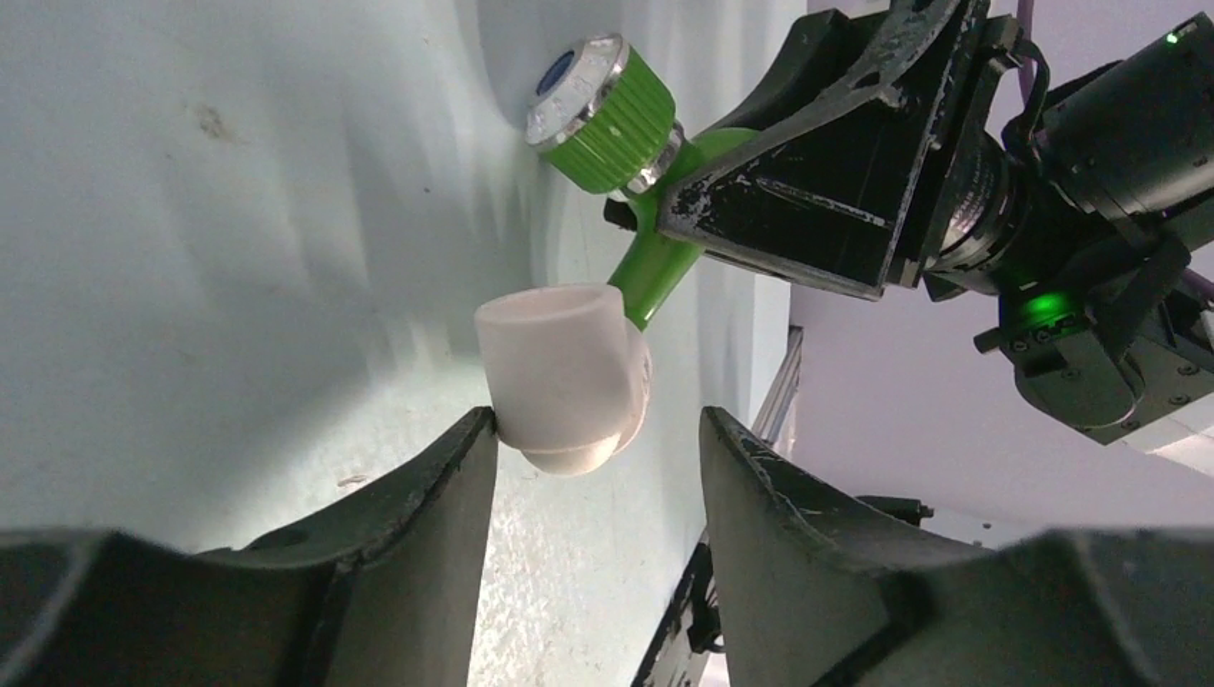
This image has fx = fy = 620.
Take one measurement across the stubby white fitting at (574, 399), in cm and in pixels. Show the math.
Actual size: about 4.4 cm
Opposite edges: (551, 287), (590, 470)
Size in the image = sqrt((590 - 551)^2 + (470 - 287)^2) = 187 px
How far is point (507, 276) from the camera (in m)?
0.183
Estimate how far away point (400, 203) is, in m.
0.140
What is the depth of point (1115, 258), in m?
0.252
